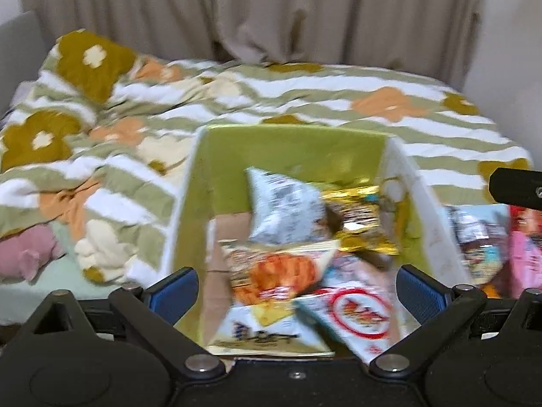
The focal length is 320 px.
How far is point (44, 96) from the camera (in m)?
0.82
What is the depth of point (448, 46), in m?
1.39
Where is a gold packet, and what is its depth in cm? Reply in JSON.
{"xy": [354, 210], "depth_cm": 38.7}
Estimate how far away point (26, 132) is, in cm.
70.0
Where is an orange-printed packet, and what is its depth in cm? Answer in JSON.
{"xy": [265, 273], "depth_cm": 29.1}
